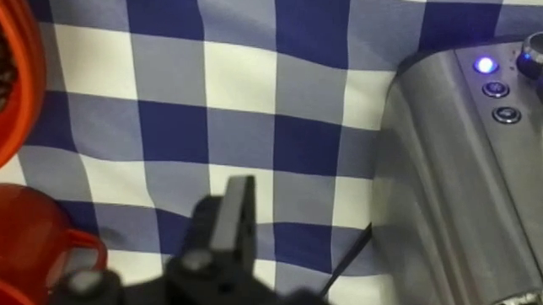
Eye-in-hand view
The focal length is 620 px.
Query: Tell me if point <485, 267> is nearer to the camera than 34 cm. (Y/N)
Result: Y.
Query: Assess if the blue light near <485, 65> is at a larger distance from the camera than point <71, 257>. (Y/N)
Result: N.
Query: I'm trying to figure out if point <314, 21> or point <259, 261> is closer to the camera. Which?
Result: Point <314, 21>.
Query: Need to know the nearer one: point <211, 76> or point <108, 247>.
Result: Point <211, 76>.
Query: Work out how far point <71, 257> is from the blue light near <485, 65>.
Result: 28.2 cm.
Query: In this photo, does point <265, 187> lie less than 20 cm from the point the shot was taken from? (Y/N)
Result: N.
